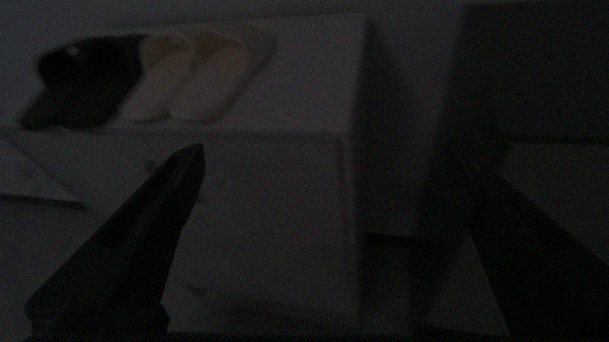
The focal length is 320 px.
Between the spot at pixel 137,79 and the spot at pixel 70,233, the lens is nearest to the spot at pixel 137,79.
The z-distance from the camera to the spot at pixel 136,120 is 373 mm.
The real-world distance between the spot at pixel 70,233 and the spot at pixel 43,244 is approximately 99 mm.
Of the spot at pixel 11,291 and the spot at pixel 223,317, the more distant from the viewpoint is the spot at pixel 11,291.
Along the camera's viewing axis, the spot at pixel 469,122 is 408 mm out.
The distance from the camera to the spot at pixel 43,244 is 1124 mm.
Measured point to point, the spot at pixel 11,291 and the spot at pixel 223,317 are 773 mm apart.
